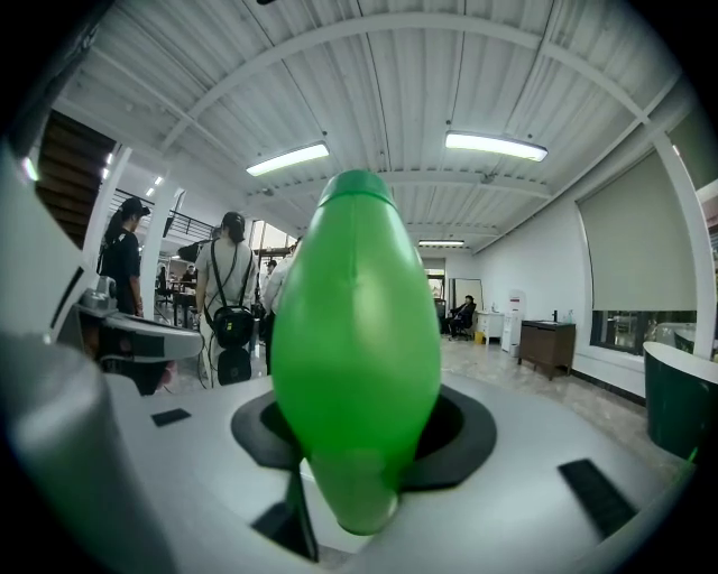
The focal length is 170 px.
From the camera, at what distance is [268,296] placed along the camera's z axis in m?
1.225

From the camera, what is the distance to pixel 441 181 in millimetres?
2132

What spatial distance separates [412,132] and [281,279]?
2.190 m

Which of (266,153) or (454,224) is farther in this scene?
(454,224)

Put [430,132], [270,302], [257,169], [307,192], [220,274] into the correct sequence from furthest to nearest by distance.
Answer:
[307,192] → [257,169] → [430,132] → [270,302] → [220,274]

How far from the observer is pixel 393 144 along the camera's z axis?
179.8 cm

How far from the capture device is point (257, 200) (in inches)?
118.57

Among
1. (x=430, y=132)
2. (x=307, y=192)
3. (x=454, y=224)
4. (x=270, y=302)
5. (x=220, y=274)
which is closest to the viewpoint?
(x=220, y=274)

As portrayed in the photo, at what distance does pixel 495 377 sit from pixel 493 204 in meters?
3.127

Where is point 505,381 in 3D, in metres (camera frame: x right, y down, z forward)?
(1.969, 1.322, 1.694)

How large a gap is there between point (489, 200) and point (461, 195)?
0.606m

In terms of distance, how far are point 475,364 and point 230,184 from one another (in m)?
5.635

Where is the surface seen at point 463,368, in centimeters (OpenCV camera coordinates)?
(167.0, 135.3, 233.0)

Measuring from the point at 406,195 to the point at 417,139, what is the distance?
1.311 metres

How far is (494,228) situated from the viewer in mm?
3570

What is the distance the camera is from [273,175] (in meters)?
2.455

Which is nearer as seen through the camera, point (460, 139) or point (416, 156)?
point (460, 139)

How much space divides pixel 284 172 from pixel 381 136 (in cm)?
170.3

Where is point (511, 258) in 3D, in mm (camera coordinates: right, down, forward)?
(3589, -630, 3238)

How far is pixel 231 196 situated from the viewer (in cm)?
272.3

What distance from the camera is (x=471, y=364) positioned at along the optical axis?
243.4 cm

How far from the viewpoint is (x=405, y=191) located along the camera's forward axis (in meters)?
2.819
